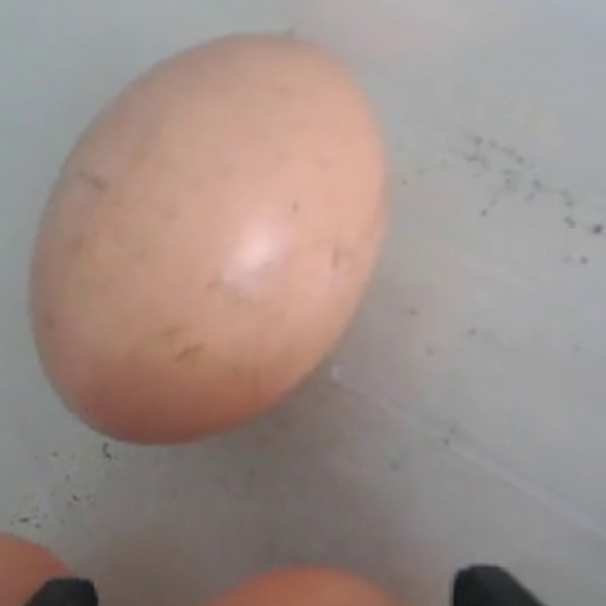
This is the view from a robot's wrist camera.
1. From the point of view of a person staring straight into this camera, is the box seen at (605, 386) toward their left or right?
Left.
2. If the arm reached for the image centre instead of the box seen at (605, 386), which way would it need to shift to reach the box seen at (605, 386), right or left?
Right.
